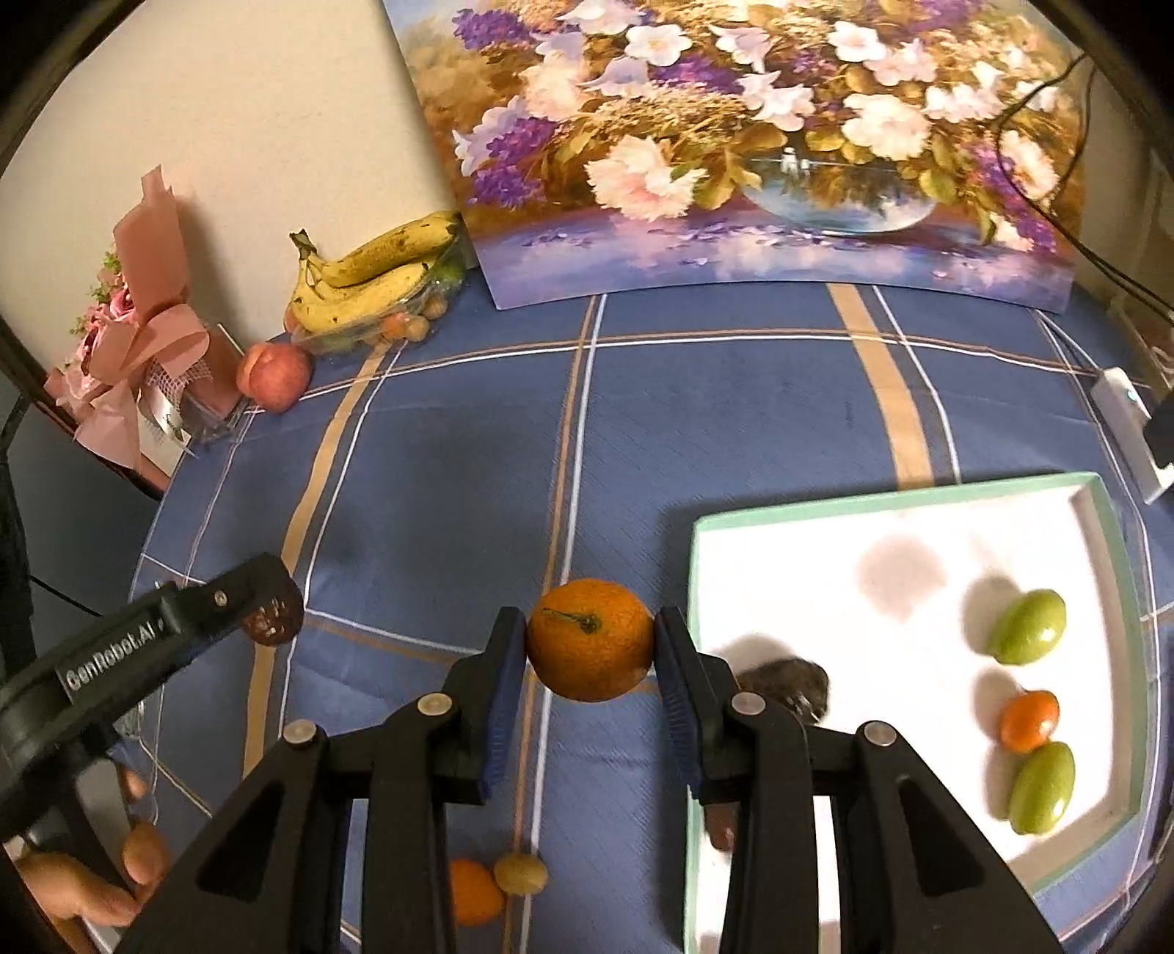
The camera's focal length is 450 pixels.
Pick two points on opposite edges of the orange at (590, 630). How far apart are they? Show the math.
Real span ≈ 3.2 cm
Edge pixels: (590, 578), (590, 702)
Apparent span = 702 − 578 = 124 px
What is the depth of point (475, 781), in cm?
6.1
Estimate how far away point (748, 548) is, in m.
0.219
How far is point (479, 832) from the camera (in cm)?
18.4
